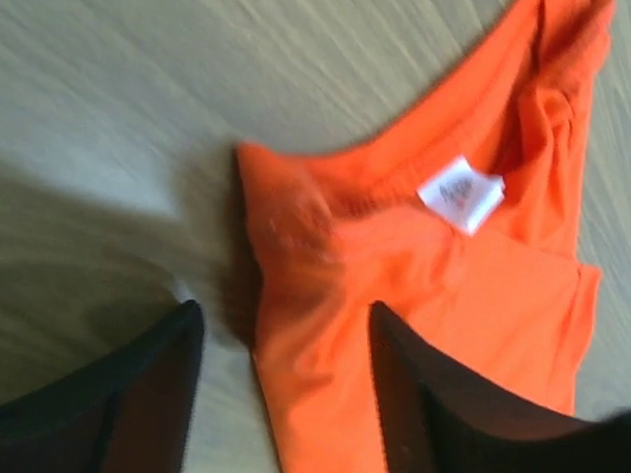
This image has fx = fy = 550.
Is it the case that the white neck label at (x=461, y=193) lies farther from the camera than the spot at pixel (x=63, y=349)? yes
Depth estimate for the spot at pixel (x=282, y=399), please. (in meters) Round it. about 0.18 meters
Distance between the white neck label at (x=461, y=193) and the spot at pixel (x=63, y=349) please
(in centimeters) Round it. about 15 centimeters
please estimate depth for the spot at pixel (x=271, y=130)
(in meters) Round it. about 0.16 meters
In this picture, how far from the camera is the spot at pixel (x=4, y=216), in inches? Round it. about 4 inches
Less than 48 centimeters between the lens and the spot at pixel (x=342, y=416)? yes
